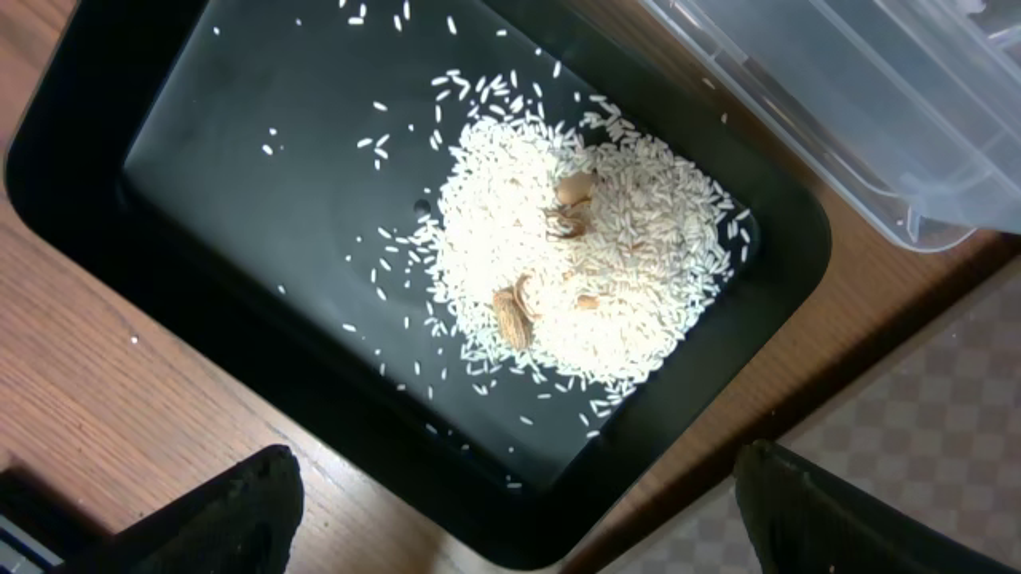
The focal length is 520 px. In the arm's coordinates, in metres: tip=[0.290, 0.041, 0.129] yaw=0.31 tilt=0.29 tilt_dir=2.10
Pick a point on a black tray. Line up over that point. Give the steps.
Black tray: pixel (200, 220)
Where the gripper would land: (532, 312)
Offset right in the picture ≈ -0.155 m
Offset up in the picture ≈ 0.037 m
Picture right, in the arm's axes = (cos(yaw), sin(yaw)) = (cos(0.31), sin(0.31)) = (0.952, 0.305)
Picture up, in the arm's axes = (-sin(yaw), cos(yaw)) = (-0.305, 0.952)
Move = offset right * picture right + offset up * picture up = -0.155 * (0.952, 0.305) + 0.037 * (-0.305, 0.952) = (-0.159, -0.012) m
Target = tip + move = (0.290, 0.041) + (-0.159, -0.012) = (0.131, 0.029) m
Distance to move = sqrt((-0.159)^2 + (-0.012)^2) = 0.159 m
Lined up to begin with (within 0.02 m)? 0.159 >= 0.02, so no
